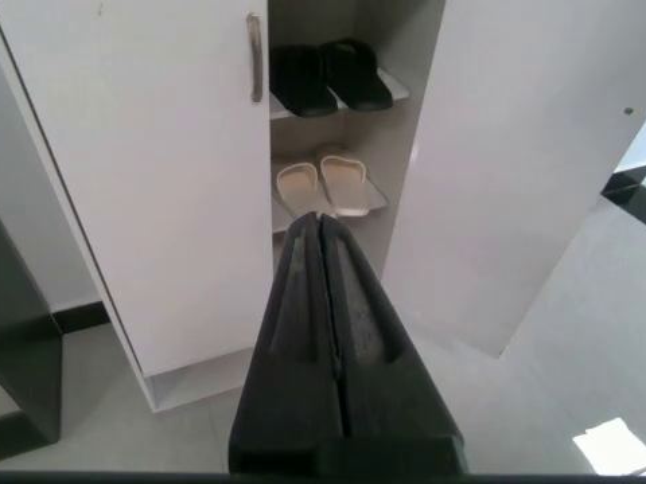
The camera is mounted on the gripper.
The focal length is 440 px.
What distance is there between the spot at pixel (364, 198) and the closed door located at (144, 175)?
About 49.6 centimetres

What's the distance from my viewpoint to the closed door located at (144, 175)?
About 57.4 centimetres

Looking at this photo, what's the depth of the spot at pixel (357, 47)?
About 81.1 centimetres

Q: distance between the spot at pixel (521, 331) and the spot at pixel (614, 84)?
About 78.8 centimetres

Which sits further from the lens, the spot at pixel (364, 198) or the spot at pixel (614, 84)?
The spot at pixel (364, 198)

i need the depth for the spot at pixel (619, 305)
About 132.4 centimetres

